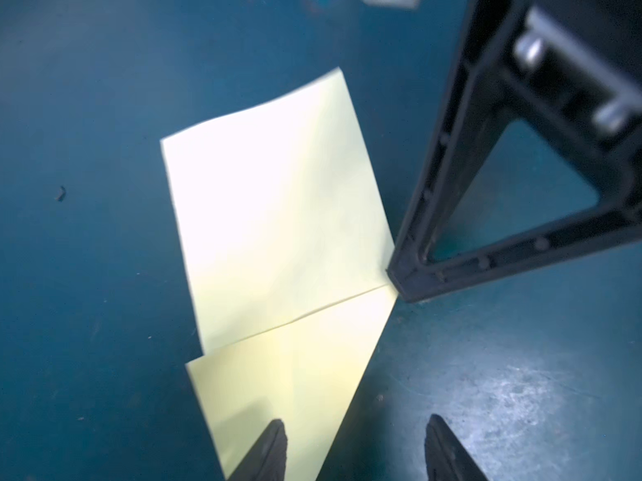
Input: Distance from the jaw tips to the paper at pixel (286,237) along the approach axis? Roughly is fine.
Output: 8 cm
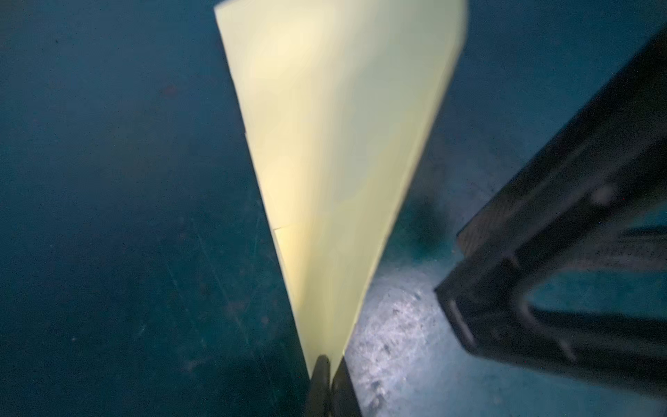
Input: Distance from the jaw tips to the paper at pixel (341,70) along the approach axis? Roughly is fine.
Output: 8 cm
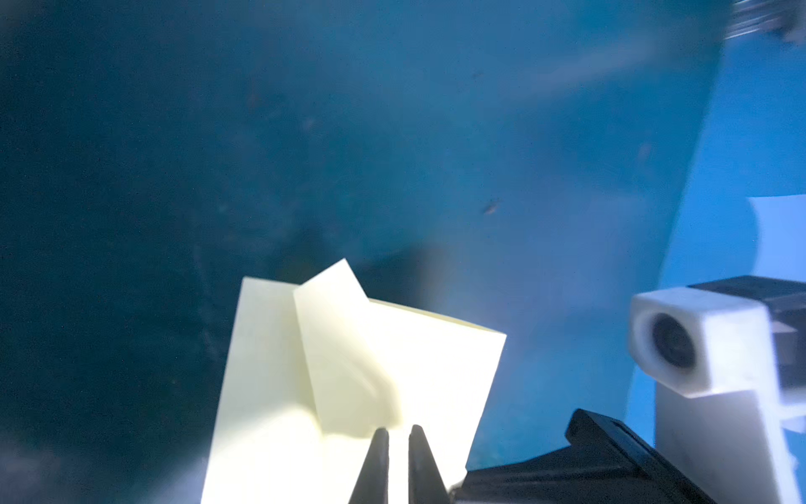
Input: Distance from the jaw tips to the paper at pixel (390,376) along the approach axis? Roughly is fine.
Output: 1 cm
